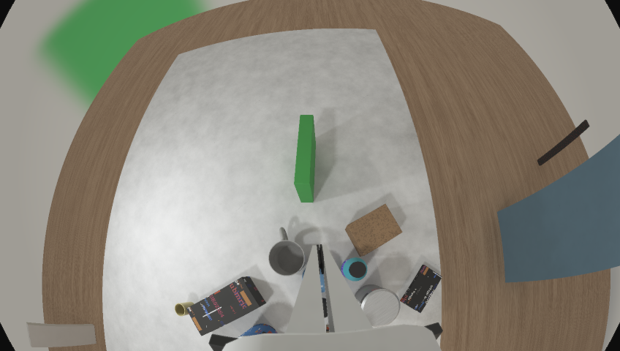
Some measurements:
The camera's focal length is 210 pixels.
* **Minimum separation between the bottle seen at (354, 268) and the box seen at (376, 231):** 10 millimetres
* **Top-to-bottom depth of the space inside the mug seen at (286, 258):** 64 millimetres
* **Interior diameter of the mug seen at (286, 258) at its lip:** 70 millimetres
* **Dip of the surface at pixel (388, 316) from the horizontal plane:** 0 deg
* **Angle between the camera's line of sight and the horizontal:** 66 deg
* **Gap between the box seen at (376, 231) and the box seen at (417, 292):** 102 millimetres
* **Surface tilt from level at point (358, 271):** 0 deg
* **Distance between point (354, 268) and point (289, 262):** 167 millimetres
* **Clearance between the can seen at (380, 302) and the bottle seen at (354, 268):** 26 millimetres
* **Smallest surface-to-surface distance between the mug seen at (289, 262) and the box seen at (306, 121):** 77 millimetres
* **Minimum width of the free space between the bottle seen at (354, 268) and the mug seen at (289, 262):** 77 millimetres
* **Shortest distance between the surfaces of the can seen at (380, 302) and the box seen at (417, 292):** 36 millimetres
